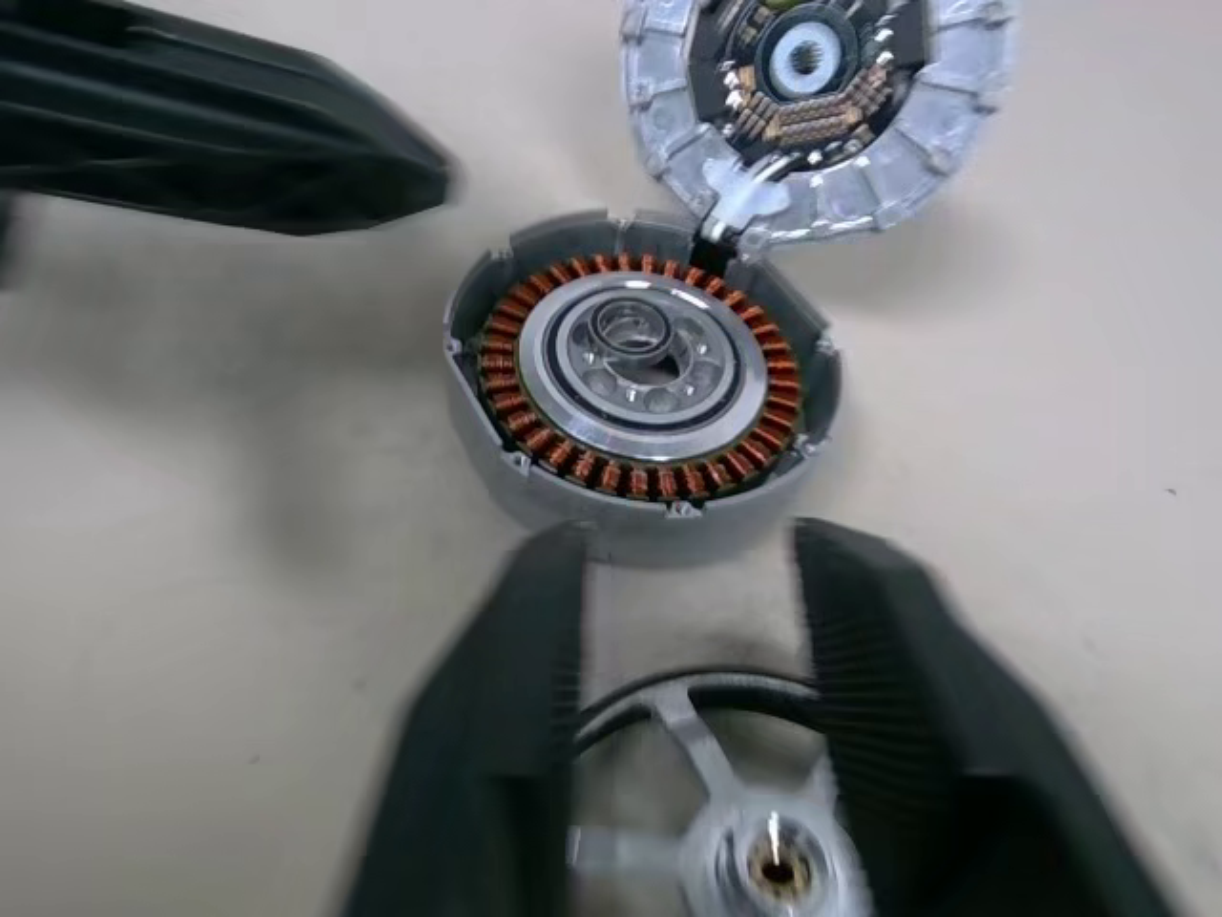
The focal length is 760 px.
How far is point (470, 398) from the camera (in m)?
0.16
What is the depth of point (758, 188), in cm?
19.5
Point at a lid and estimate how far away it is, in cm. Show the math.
Pixel: (795, 119)
Edges: (634, 127), (978, 127)
Apparent size = 978 - 634 = 344 px
Real size ≈ 8.4 cm
Depth = focal length * real size / apparent size = 760 * 8.4 / 344 = 18.6 cm
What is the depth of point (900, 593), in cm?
7.6
